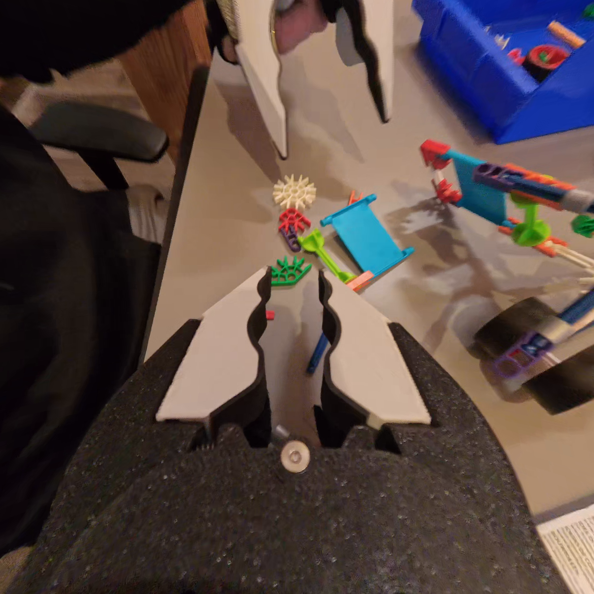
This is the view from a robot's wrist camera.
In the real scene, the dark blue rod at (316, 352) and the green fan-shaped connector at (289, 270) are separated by 0.066 m, point to point.
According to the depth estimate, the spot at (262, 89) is 0.158 m from the camera.
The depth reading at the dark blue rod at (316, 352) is 0.171 m.
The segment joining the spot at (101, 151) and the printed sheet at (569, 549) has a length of 0.631 m.
